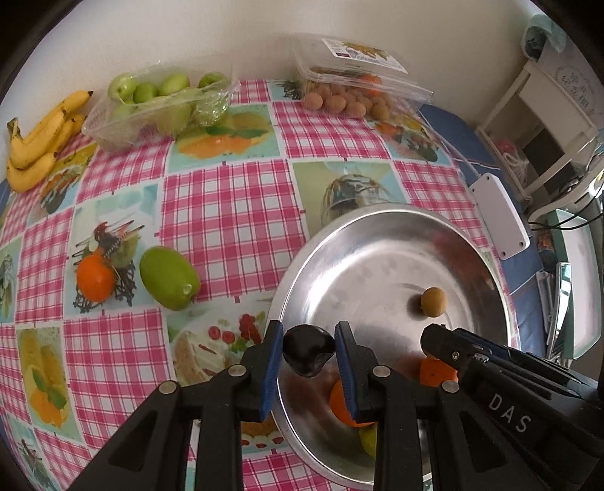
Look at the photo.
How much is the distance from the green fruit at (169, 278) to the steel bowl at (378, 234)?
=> 16.3 cm.
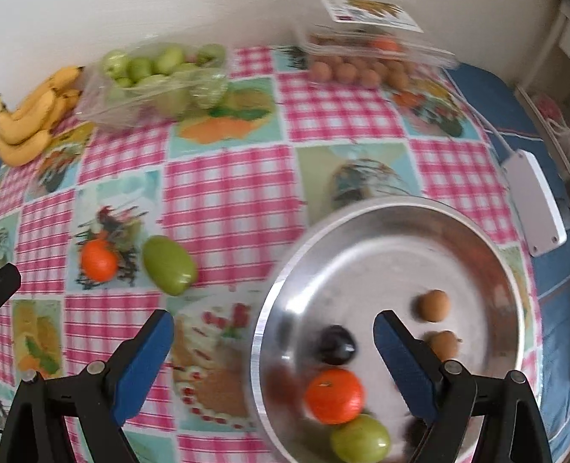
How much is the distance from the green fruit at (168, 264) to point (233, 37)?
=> 32.5 cm.
